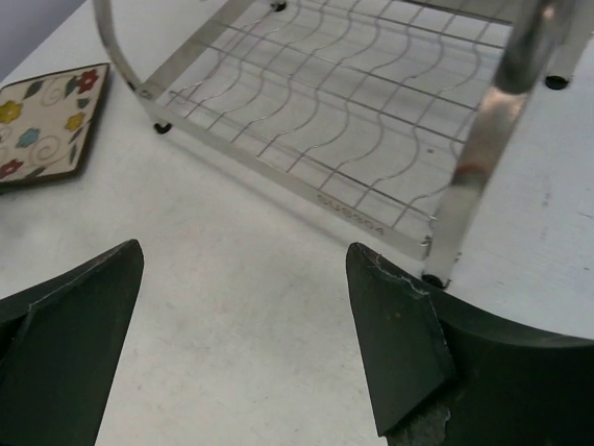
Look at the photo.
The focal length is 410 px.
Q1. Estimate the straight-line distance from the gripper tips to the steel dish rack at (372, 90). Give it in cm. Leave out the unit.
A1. 39.1

